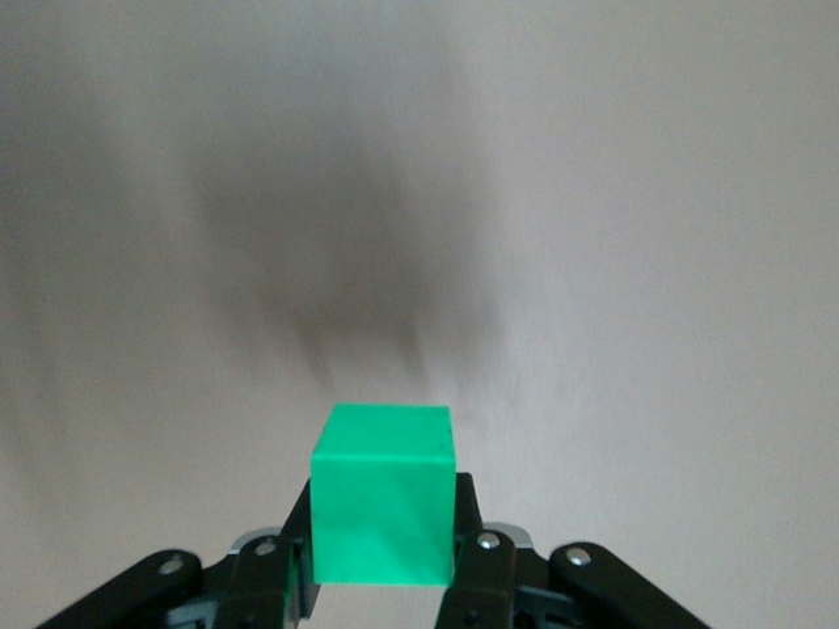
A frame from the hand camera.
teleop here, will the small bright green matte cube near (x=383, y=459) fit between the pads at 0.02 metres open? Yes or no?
no
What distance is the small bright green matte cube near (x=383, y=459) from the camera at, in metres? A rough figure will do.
Around 0.12 metres.
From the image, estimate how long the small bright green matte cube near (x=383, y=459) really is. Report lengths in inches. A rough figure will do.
Probably 2 inches.
